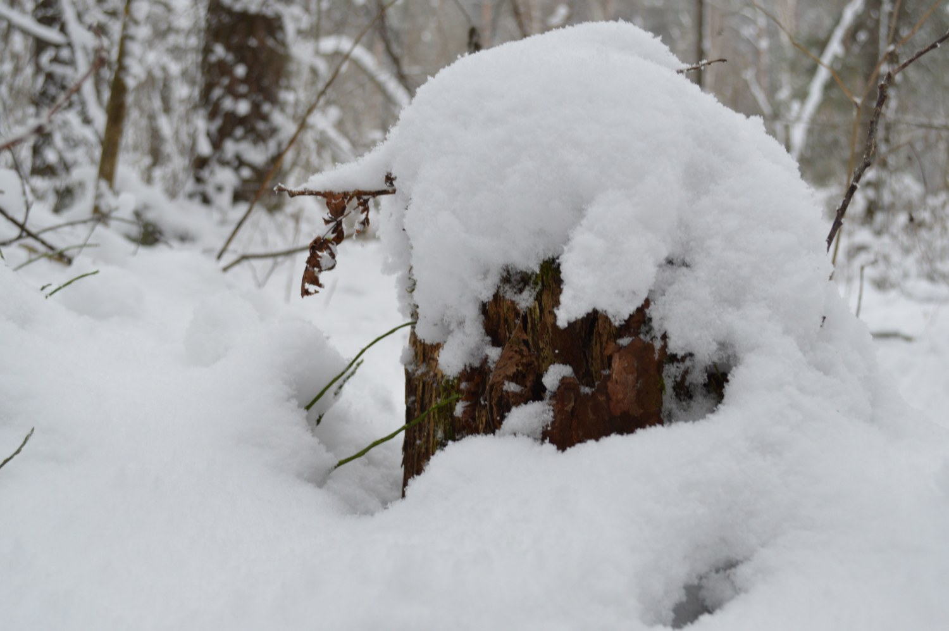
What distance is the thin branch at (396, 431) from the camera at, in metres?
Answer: About 0.615 m.
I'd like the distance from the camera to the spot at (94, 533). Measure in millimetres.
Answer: 522 mm.
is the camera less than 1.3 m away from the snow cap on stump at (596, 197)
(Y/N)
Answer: Y
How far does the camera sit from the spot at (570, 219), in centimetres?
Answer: Depth: 57.0 cm.
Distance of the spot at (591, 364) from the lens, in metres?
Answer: The spot at (591, 364) sits about 0.578 m away.
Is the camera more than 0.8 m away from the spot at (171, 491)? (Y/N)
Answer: N
